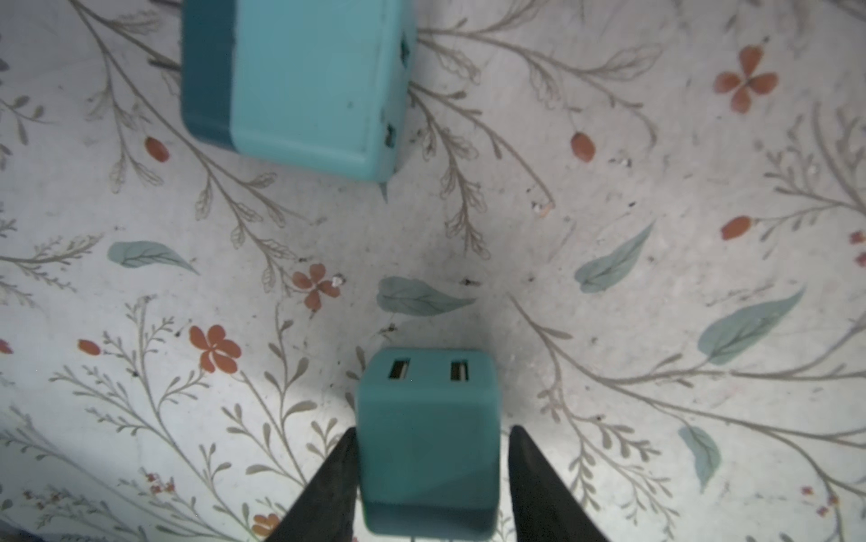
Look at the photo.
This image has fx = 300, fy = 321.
| alignment offset from the gripper's centerline to the teal plug at <426, 441> | 0.001 meters to the left, then 0.014 meters up |
| the teal plug at <426, 441> camera distance | 0.081 meters |
